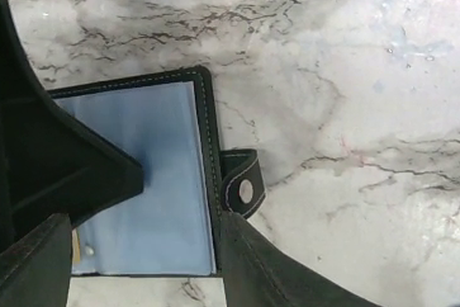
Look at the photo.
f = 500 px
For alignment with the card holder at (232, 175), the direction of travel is right.
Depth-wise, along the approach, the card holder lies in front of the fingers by 4.9 cm.
